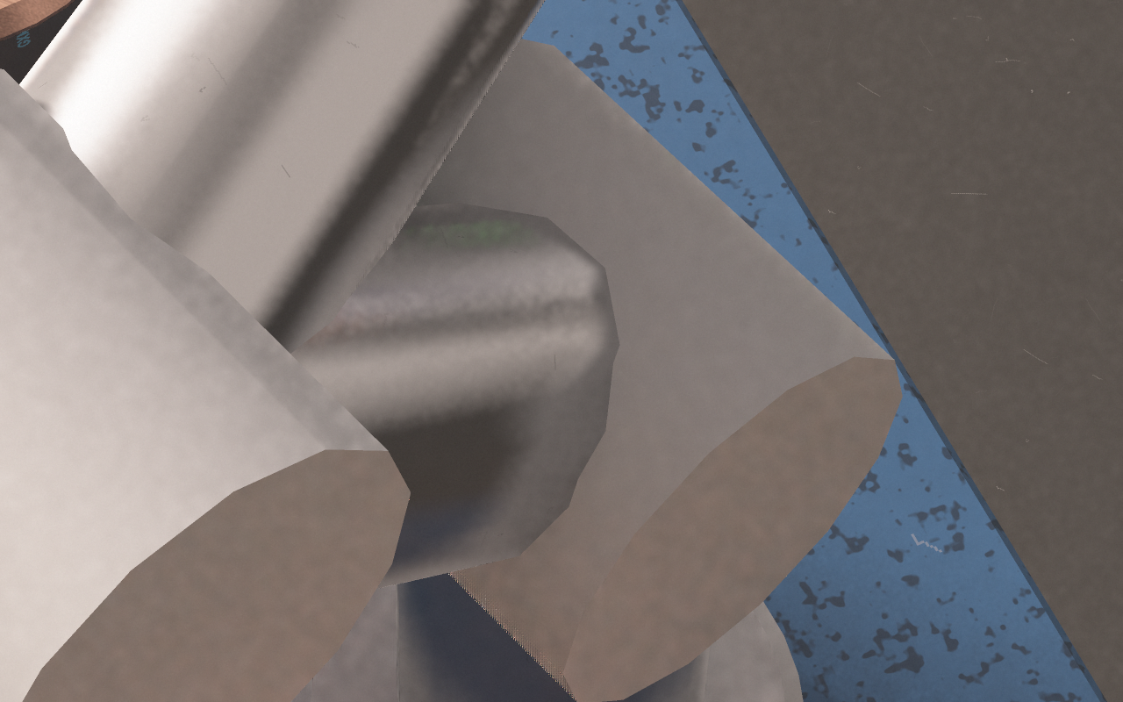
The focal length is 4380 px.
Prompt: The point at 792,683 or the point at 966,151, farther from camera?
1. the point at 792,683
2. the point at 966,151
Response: 2.

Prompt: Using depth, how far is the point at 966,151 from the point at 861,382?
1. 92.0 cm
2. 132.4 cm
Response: 2.

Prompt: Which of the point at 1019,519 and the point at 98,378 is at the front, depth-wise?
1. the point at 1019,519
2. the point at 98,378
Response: 2.

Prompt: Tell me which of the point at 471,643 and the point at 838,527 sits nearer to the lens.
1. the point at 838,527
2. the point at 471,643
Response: 2.

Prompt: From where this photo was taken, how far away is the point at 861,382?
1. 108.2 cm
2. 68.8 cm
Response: 2.

